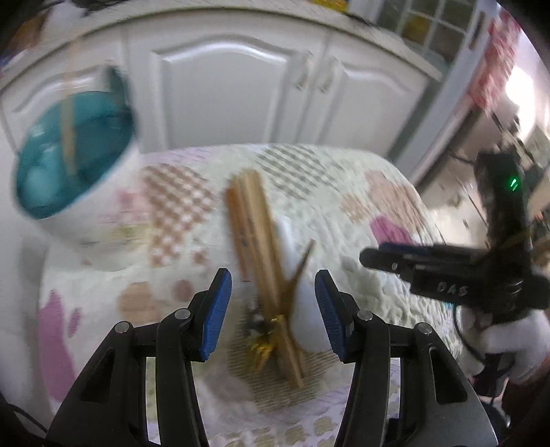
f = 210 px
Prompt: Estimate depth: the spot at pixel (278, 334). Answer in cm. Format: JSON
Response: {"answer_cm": 15.9}

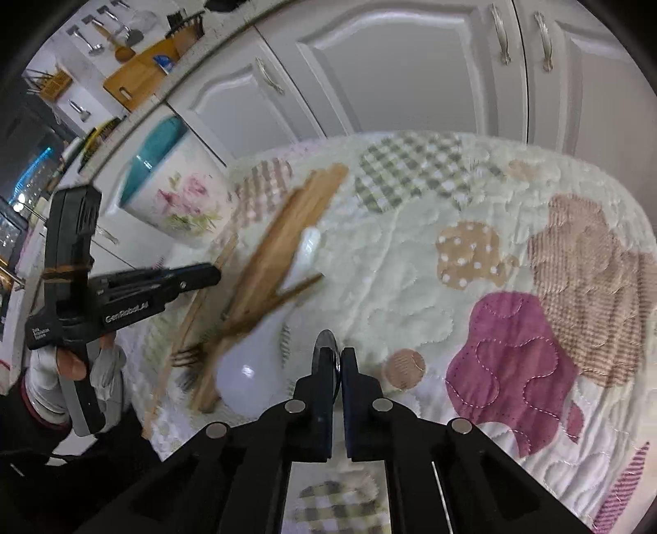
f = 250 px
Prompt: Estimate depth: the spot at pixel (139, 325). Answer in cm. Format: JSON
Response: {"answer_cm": 27.7}

